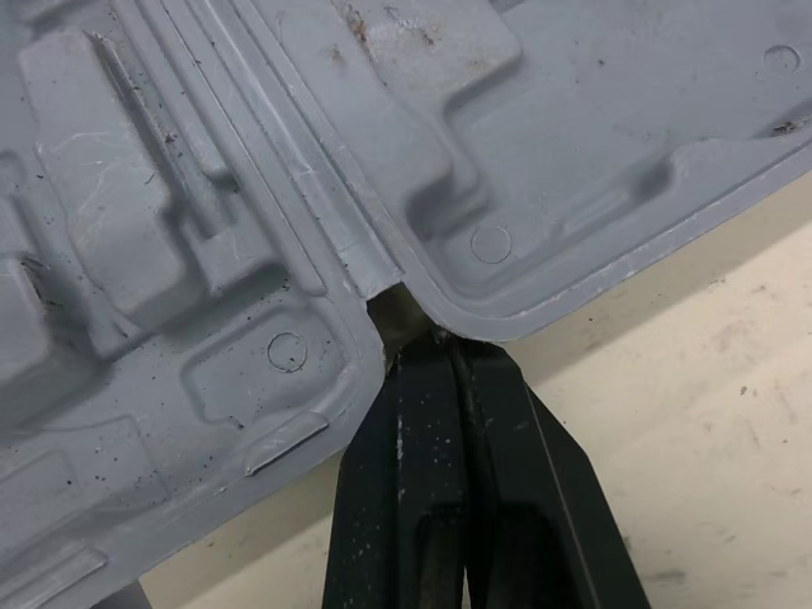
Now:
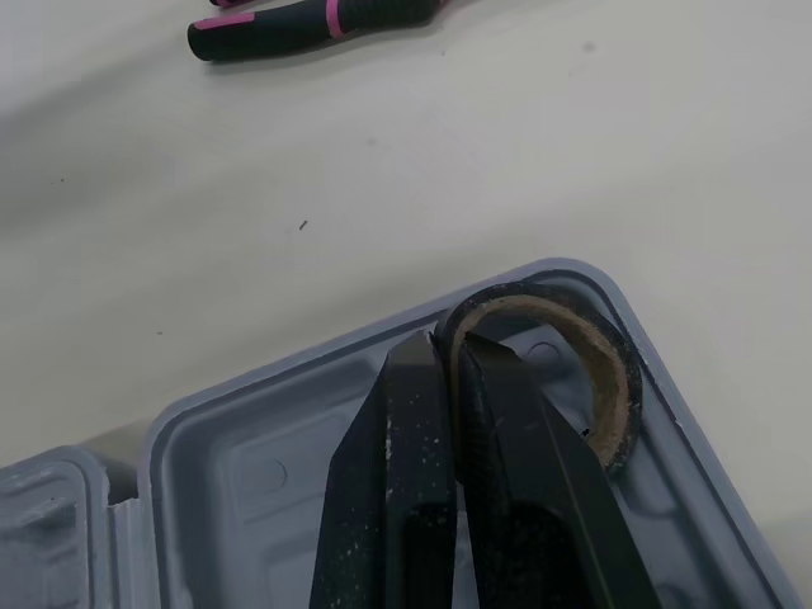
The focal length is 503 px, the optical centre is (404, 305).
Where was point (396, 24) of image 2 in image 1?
out of view
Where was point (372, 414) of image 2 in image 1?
on the gripper
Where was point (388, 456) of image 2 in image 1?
on the gripper
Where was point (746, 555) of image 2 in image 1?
out of view
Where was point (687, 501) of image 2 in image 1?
out of view
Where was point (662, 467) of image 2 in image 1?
out of view
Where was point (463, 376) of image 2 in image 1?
on the gripper
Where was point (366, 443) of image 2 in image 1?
on the gripper
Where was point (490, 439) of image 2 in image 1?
on the gripper
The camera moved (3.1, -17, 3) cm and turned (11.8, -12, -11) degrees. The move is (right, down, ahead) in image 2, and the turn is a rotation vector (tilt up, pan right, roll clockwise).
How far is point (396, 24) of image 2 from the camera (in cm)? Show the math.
In image 1: out of view, so can't triangulate
Depth ~ 18.4 cm
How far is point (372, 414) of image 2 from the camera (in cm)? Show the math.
In image 1: it moves with the camera, so can't triangulate
Depth ~ 7.1 cm
